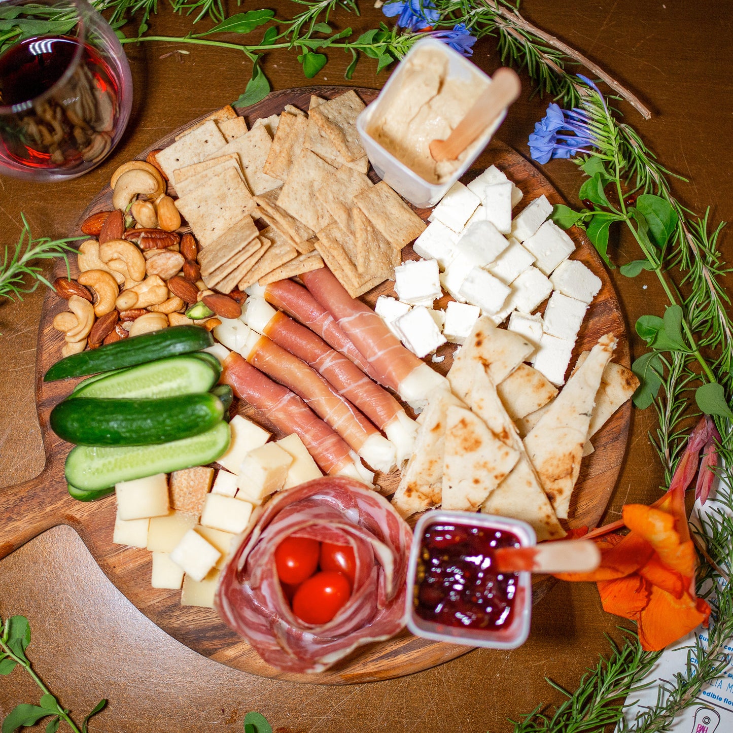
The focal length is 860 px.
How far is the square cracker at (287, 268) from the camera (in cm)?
50.9
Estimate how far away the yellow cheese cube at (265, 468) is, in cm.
48.2
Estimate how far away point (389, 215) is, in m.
0.503
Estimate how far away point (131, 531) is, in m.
0.486
